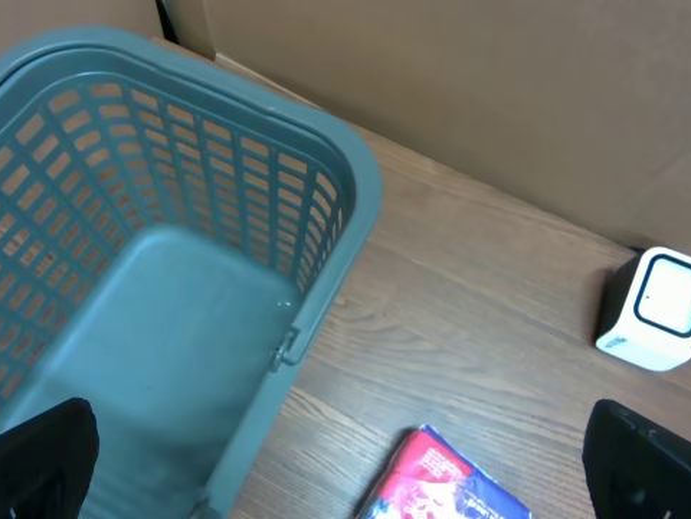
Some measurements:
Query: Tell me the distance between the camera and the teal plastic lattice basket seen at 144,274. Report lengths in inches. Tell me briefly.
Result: Approximately 22.0 inches.
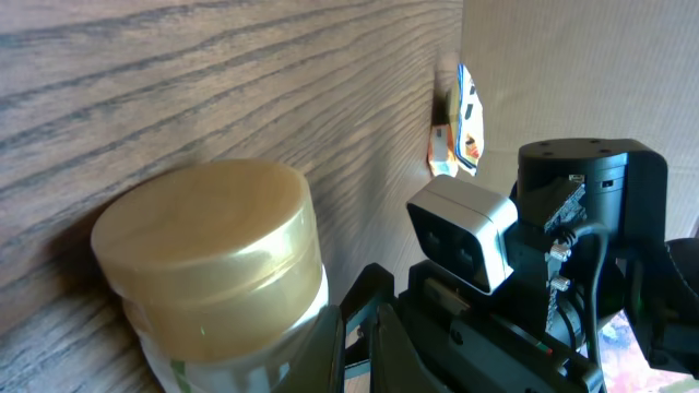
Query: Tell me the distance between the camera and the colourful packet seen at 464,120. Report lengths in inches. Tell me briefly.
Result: Approximately 18.2 inches.
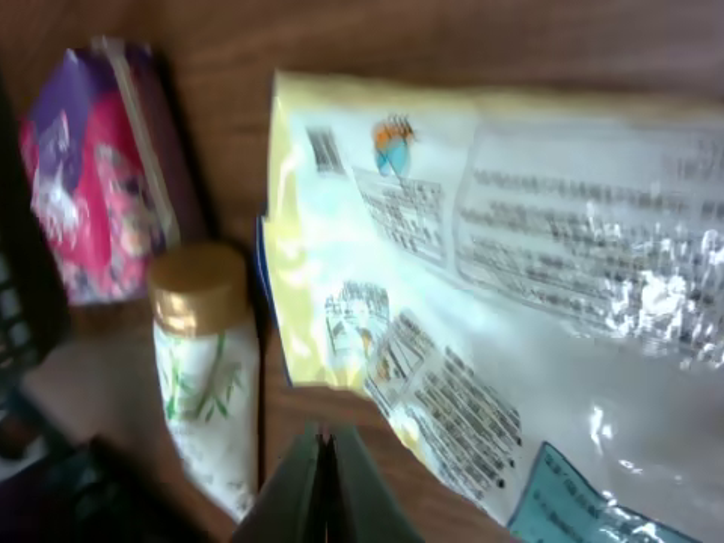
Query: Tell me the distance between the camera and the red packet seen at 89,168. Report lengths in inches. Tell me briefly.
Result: Approximately 9.0 inches.
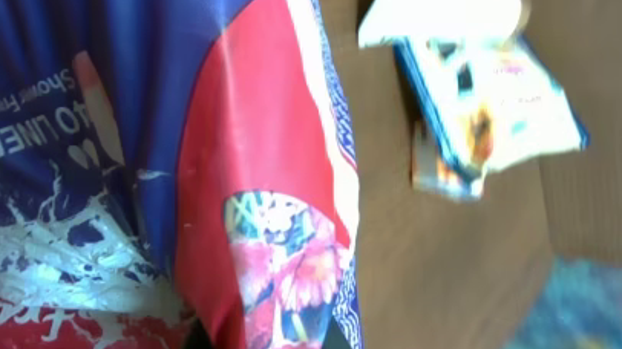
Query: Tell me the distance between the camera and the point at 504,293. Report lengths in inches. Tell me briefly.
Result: Approximately 23.4 inches.
